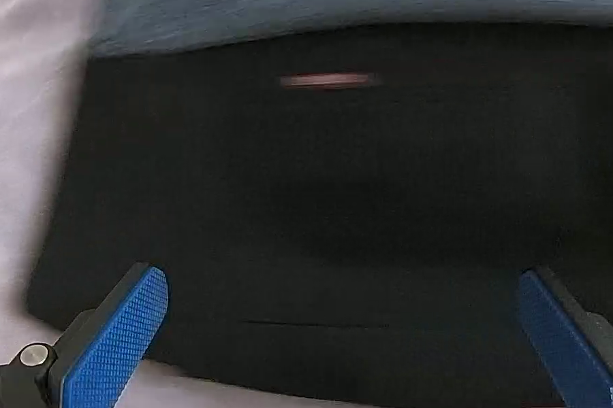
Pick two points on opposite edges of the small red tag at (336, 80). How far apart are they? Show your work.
Actual span ~ 3.8 cm
Opposite edges: (280, 82), (376, 80)
Span in the image = sqrt((376 - 280)**2 + (82 - 80)**2) = 96 px
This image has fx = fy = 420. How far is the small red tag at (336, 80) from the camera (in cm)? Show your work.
Distance from the camera = focal length * actual span / span in the image = 420 * 3.8 / 96 = 16.6 cm
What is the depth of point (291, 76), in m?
0.166
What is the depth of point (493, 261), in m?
0.140
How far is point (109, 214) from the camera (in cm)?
16.5
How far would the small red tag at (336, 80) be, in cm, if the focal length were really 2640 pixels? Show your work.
Distance from the camera = focal length * actual span / span in the image = 2640 * 3.8 / 96 = 104.5 cm
